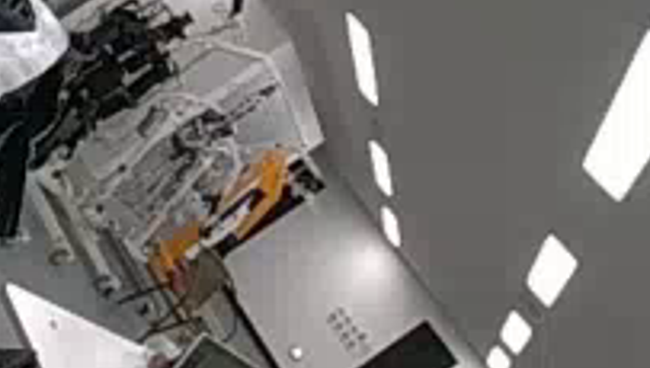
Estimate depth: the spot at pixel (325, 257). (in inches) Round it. 295
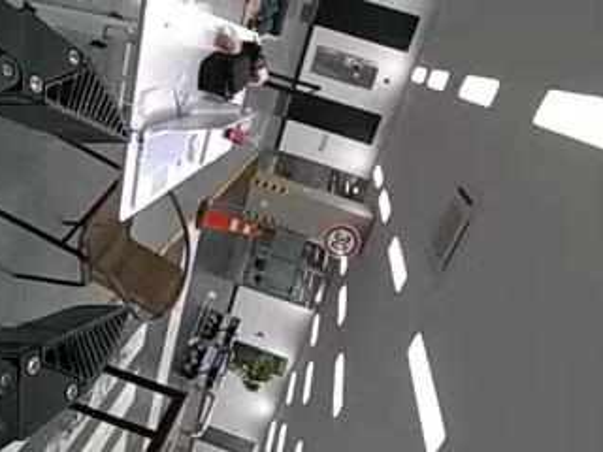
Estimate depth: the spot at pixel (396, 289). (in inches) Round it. 215
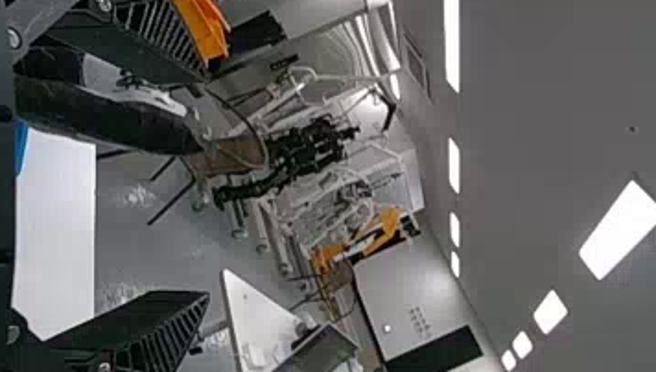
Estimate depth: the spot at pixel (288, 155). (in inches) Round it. 132
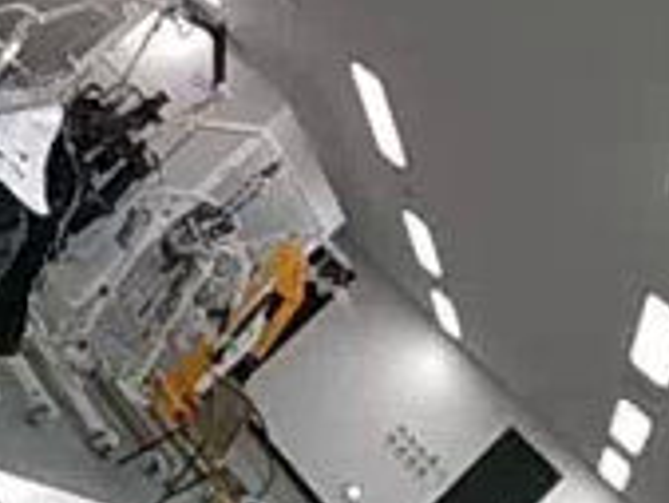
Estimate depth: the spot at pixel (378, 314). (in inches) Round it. 328
